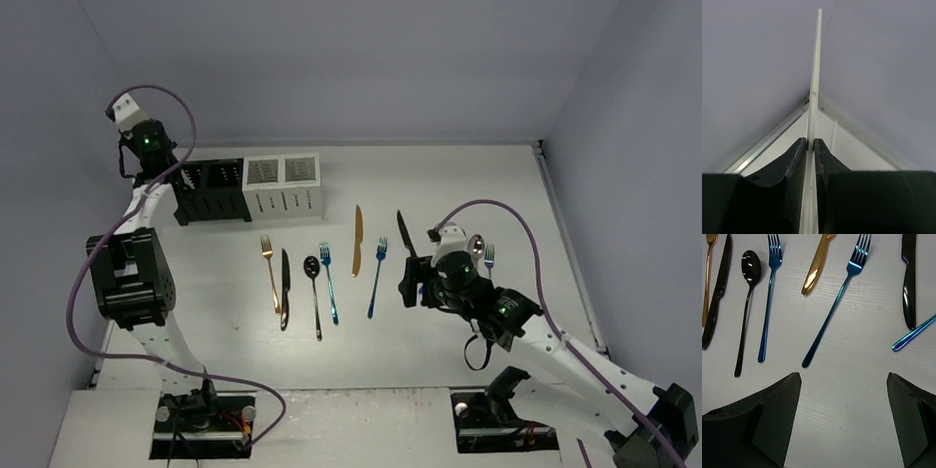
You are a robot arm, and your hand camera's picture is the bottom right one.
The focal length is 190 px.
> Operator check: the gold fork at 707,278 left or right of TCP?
Left.
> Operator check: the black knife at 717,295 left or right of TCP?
Left.
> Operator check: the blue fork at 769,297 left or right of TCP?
Left.
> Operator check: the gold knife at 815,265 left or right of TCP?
Left.
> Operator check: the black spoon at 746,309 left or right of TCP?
Left.
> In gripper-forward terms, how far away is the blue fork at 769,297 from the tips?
7.4 in.
